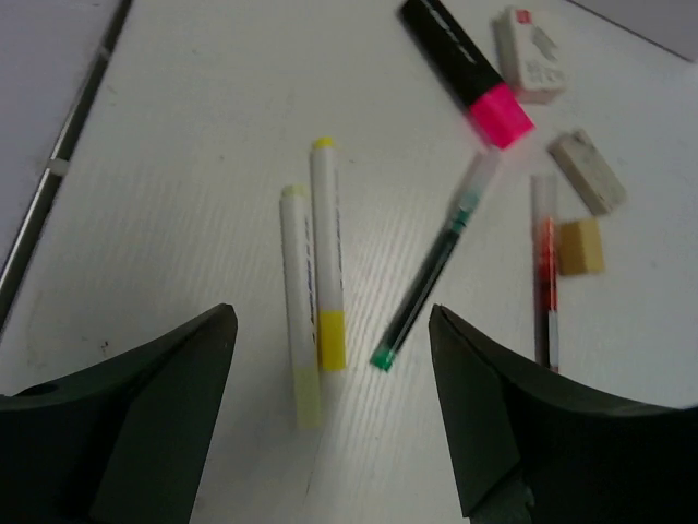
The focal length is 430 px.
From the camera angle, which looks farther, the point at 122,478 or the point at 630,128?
the point at 630,128

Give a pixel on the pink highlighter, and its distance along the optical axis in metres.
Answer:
(464, 71), 0.244 metres

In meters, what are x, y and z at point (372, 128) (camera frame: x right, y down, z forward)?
(0.013, -0.080, 0.243)

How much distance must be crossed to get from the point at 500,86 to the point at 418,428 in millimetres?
197

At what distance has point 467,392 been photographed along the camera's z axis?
10.6cm

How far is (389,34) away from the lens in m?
0.252

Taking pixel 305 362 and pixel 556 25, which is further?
pixel 556 25

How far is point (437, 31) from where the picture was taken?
0.803 ft

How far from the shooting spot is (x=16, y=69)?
20.5 cm

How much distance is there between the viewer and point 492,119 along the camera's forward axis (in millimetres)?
246

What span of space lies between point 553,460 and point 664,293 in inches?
10.73

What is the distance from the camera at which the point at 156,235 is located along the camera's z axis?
0.212 m

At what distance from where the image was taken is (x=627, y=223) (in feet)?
0.893

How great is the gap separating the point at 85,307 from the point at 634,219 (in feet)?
1.057

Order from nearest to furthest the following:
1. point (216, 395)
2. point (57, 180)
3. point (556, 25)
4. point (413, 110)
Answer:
point (216, 395)
point (57, 180)
point (413, 110)
point (556, 25)

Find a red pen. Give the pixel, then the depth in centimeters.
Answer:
[543,262], 25.0 centimeters

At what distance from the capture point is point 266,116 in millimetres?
230

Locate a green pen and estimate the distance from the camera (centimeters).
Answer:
[431, 278], 23.3 centimeters

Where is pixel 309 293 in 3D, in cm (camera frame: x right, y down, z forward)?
(-2.1, 1.3, 21.9)

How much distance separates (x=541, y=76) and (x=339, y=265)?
167mm
